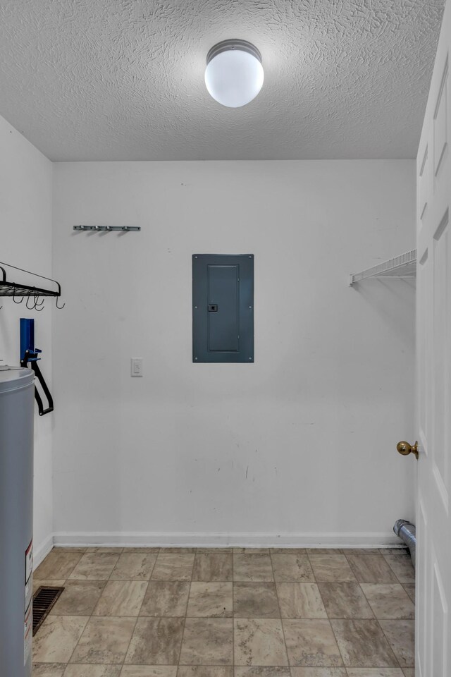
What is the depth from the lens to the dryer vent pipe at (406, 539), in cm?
232.6
